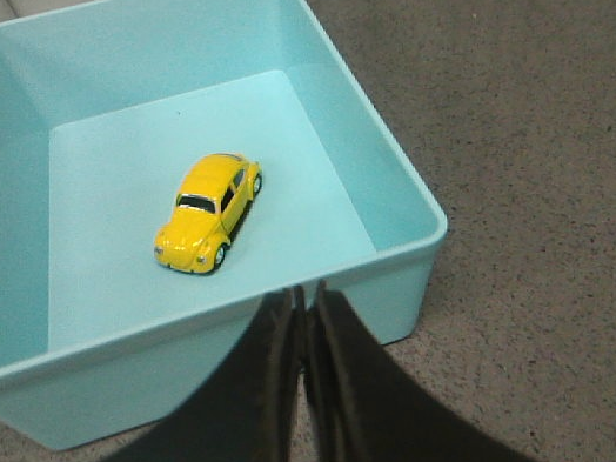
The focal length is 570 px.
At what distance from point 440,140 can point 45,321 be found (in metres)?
0.313

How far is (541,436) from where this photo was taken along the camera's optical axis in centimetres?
30.7

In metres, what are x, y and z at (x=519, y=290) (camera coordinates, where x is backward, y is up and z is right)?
(-0.363, -0.037, 0.131)

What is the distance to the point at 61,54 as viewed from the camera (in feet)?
1.503

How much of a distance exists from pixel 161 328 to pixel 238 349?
0.167m

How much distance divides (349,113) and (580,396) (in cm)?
20.8

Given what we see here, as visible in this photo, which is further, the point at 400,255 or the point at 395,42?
the point at 395,42

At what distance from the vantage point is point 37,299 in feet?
1.205

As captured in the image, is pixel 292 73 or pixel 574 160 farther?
pixel 292 73

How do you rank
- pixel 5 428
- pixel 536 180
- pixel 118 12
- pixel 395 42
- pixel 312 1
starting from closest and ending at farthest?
pixel 5 428, pixel 536 180, pixel 118 12, pixel 395 42, pixel 312 1

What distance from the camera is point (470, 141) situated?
453 mm

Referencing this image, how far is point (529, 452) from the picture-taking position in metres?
0.303

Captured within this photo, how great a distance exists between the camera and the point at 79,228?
16.82 inches

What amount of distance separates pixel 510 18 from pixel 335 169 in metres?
0.267

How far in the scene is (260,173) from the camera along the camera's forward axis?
433mm

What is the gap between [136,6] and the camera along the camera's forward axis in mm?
447

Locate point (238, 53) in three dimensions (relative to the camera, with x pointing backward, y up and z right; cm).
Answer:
(-50.4, 15.8, -6.2)

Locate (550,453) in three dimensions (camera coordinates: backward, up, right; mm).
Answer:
(-301, -111, 122)

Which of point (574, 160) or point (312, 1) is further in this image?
point (312, 1)

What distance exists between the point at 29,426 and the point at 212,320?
0.110 meters

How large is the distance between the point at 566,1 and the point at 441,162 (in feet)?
0.868

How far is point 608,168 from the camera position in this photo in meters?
0.420

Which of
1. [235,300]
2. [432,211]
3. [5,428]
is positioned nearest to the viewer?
[235,300]
